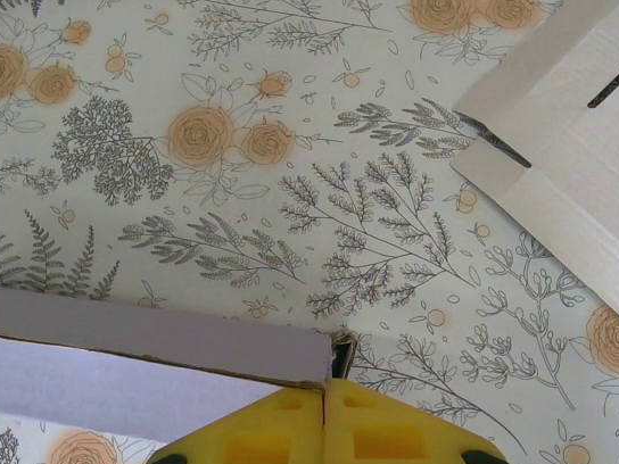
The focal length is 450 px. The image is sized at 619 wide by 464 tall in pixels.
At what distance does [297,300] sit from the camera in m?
0.243

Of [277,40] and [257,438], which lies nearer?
[257,438]

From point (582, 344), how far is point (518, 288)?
0.138 feet

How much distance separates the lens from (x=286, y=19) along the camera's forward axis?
0.284 m

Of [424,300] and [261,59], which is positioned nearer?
[424,300]

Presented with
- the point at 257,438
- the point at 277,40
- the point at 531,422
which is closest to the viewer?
the point at 257,438

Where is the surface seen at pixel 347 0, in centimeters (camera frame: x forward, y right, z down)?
(28.4, 2.4, -14.8)

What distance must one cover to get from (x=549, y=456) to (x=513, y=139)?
0.163 m

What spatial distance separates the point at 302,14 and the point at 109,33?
0.127 metres

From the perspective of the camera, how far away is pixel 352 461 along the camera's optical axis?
0.203 feet

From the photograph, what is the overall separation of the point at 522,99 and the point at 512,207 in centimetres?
6.1

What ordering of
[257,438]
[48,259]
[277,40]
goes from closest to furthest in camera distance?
1. [257,438]
2. [48,259]
3. [277,40]

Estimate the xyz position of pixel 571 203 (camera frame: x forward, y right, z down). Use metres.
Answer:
(0.226, 0.136, -0.015)

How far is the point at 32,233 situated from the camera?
0.265 m

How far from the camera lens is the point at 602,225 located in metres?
0.222

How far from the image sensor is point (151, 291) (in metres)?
0.251

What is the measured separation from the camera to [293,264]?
0.248 m

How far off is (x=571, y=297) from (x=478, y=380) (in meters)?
0.067

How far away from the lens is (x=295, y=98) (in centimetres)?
27.1

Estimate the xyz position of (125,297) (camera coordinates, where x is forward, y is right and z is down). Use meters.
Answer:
(0.251, -0.103, 0.037)

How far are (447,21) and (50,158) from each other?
10.27 inches

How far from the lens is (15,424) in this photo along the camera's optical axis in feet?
0.786
